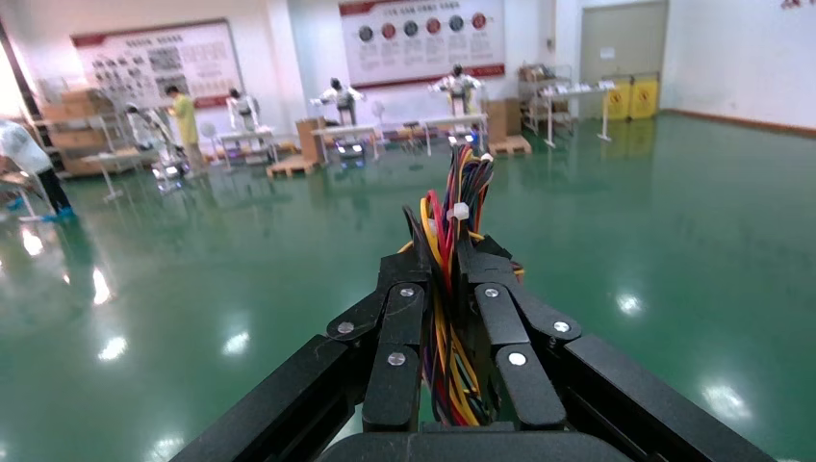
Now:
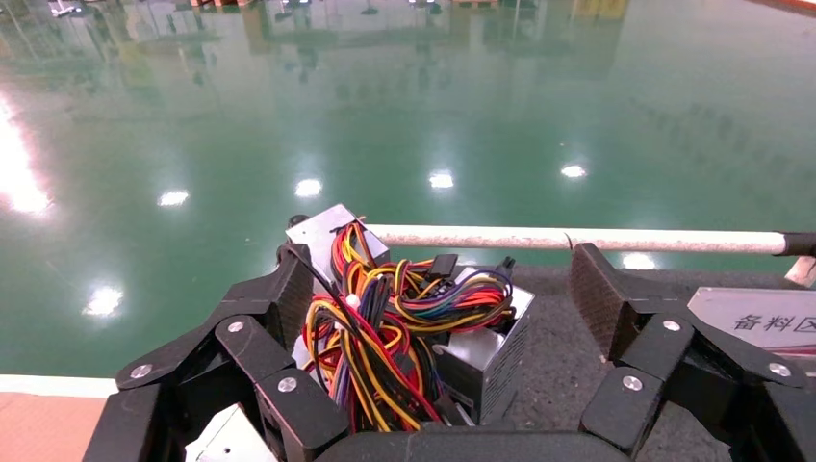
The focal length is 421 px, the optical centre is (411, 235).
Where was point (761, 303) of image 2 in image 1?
out of view
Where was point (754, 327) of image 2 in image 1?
out of view
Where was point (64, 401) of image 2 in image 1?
out of view
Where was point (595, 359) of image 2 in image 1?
out of view
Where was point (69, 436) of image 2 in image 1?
out of view
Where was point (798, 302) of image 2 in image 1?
out of view
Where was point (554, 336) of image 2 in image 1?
out of view
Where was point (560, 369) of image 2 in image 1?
out of view
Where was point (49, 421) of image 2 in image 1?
out of view
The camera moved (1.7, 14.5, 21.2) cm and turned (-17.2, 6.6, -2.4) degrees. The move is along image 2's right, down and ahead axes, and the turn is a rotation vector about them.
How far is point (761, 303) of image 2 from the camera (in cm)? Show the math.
In image 1: out of view, so can't triangulate
Depth by eye ~ 41.1 cm
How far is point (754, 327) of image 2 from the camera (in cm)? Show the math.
In image 1: out of view, so can't triangulate
Depth by eye ~ 43.1 cm
